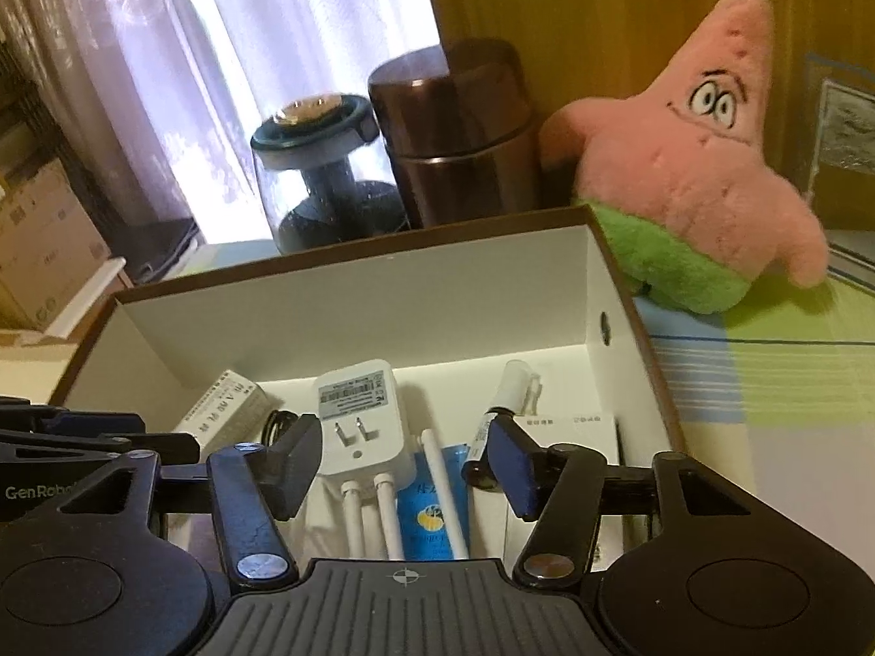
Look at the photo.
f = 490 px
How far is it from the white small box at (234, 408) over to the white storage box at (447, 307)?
It comes to 17.0 centimetres.
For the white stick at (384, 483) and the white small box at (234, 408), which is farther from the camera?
The white small box, I'd say.
